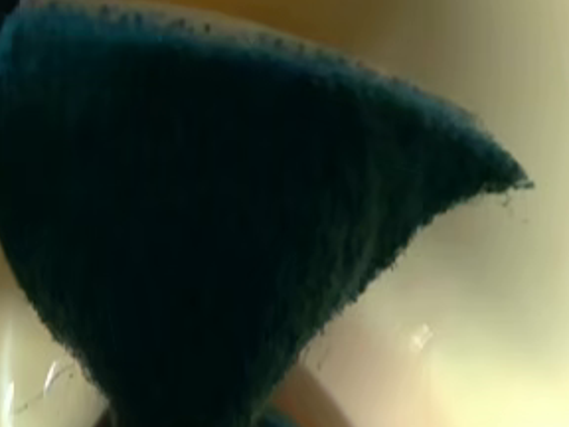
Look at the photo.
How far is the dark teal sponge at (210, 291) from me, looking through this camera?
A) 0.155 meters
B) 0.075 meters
B)
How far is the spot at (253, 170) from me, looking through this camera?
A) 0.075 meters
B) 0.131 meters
A)
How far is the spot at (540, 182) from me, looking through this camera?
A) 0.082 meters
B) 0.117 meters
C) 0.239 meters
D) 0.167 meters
B)
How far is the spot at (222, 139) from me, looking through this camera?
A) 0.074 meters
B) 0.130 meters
A)
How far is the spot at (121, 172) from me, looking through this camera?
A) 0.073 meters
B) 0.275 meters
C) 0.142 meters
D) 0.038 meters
A)
